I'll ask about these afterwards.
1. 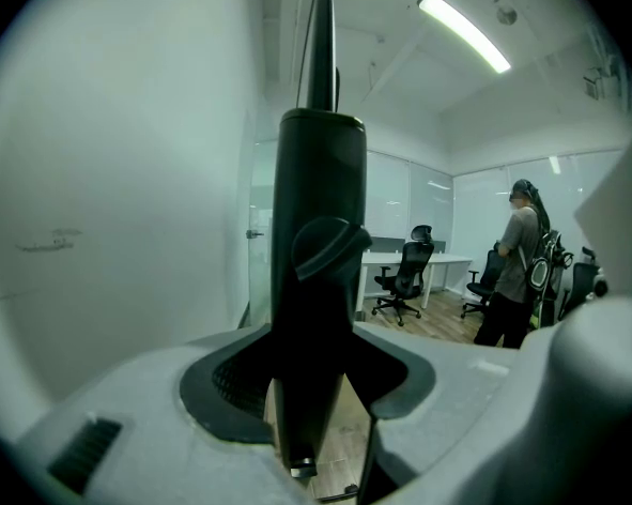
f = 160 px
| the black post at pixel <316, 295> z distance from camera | 7 centimetres |
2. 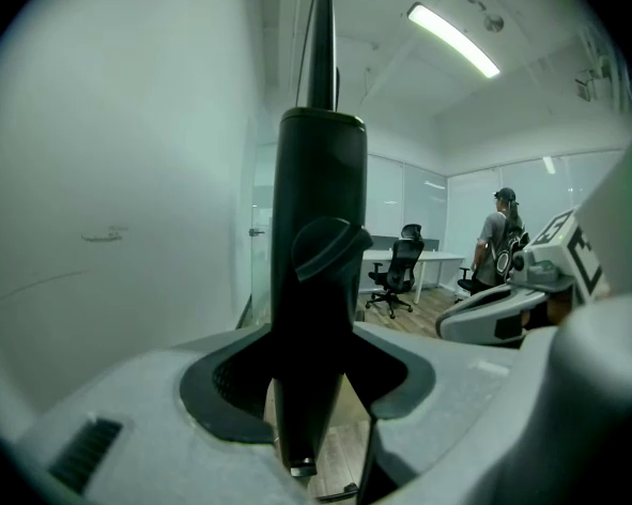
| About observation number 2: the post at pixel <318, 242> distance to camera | 7 centimetres |
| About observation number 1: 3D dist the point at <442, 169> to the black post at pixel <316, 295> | 392 centimetres |
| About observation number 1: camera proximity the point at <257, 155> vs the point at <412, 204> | the point at <257, 155> |
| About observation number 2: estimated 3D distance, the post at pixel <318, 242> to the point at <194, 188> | 88 centimetres |
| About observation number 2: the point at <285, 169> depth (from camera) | 7 centimetres |
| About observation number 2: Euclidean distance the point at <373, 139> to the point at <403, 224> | 160 centimetres |
